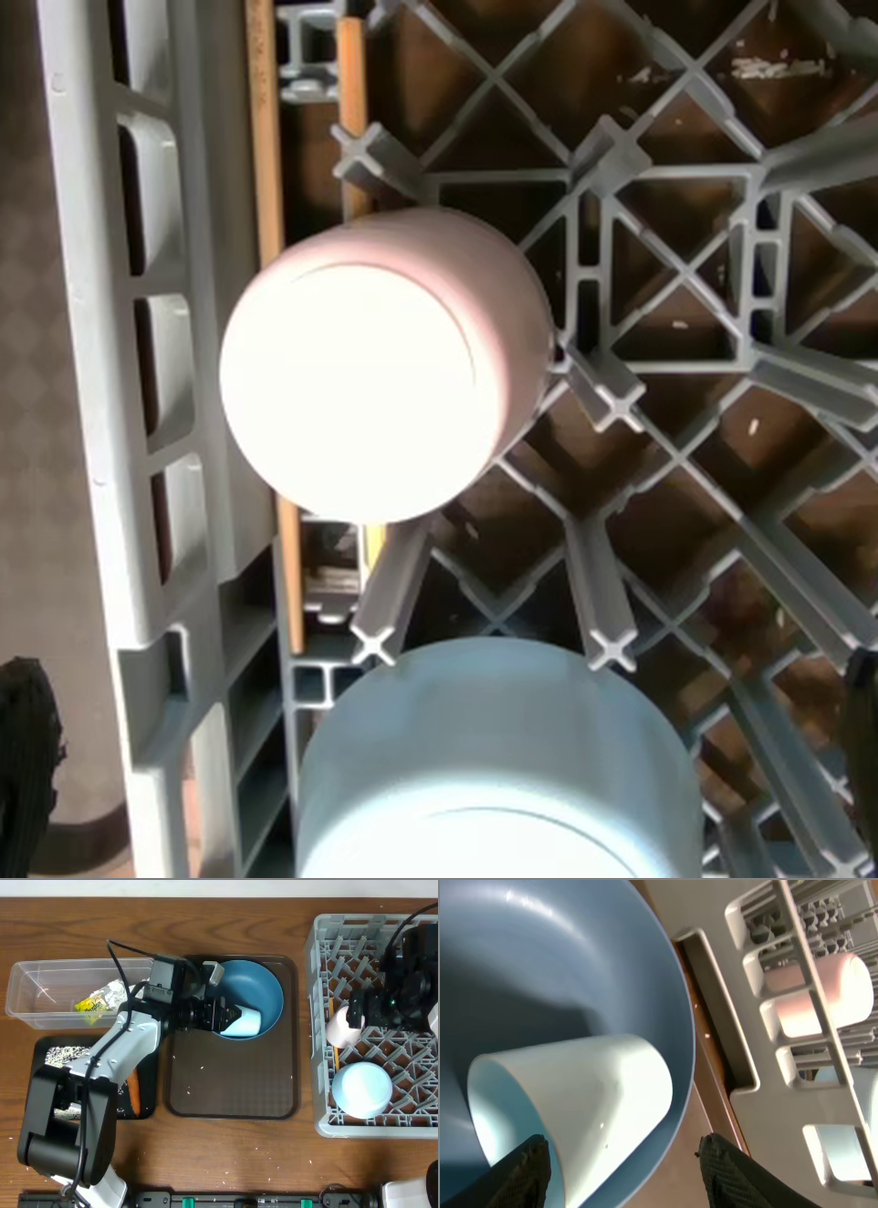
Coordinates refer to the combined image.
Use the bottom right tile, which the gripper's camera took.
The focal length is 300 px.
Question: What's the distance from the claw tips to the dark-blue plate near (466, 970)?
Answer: Approximately 133 millimeters.

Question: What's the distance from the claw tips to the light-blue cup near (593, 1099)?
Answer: Approximately 26 millimeters.

